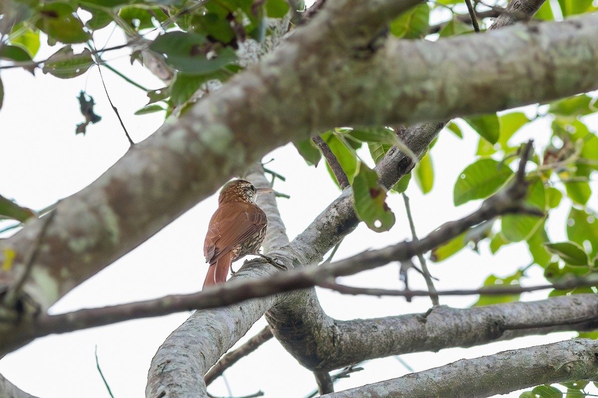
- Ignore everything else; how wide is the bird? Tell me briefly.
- Approximately 0.08 m.
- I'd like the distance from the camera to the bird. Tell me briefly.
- Looks like 1.31 m.
